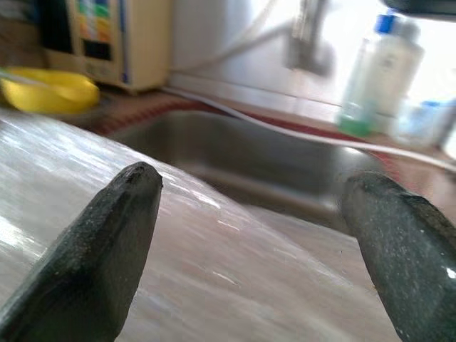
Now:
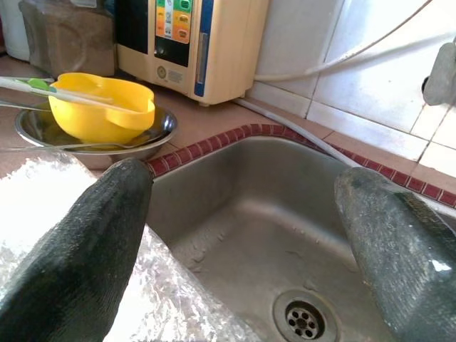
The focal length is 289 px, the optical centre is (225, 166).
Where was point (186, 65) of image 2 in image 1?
[111, 60]
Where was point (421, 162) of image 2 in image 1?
[296, 113]
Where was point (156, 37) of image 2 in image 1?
[81, 39]
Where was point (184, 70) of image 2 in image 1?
[110, 64]
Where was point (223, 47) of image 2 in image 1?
[139, 42]
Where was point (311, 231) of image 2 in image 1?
[233, 179]
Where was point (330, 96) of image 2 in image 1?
[230, 76]
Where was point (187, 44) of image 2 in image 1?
[110, 43]
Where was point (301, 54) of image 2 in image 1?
[203, 46]
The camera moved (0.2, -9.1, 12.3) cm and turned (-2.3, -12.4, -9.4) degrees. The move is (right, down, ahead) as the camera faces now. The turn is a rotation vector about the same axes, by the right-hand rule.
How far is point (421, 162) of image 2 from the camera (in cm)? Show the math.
In image 1: (296, 113)
Lens distortion: small
Corrected for the turn = (296, 113) rotated by (2.3, 12.4, 9.4) degrees = (378, 115)
Shift in y = 115 - 162 = -47 px
Pixels from centre = 115 - 166 = -51 px
Depth = (focal length * move down - pixels from centre * move ahead) / shift = (289 * (-9.1) - (-51) * 12.3) / (-47) = (-2629.9 - (-627.3)) / (-47) = -2002.6 / (-47) = 42.6 cm
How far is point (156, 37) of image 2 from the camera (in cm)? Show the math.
In image 1: (81, 39)
Lens distortion: small
Corrected for the turn = (81, 39) rotated by (2.3, 12.4, 9.4) degrees = (172, 19)
Shift in y = 19 - 37 = -18 px
Pixels from centre = 19 - 166 = -147 px
Depth = (focal length * move down - pixels from centre * move ahead) / shift = (289 * (-9.1) - (-147) * 12.3) / (-18) = (-2629.9 - (-1808.1)) / (-18) = -821.8 / (-18) = 45.7 cm
